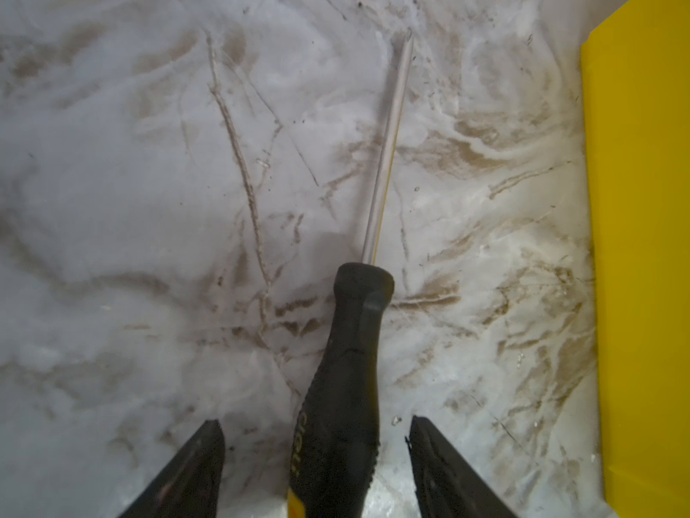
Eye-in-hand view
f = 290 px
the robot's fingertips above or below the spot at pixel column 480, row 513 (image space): Above.
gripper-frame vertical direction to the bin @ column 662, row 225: Up.
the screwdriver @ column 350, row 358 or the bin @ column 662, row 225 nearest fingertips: The screwdriver.
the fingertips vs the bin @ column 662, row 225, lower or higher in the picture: Lower.
